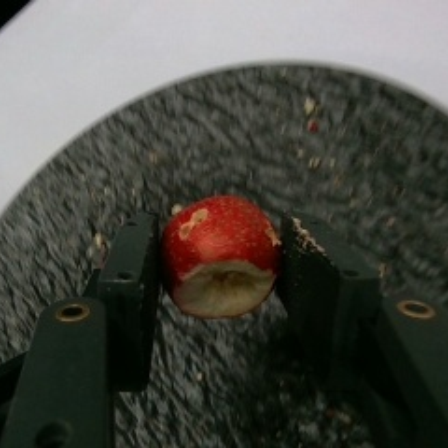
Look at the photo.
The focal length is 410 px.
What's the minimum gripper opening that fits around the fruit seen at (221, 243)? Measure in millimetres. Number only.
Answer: 27
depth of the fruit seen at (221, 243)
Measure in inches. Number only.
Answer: 3.5
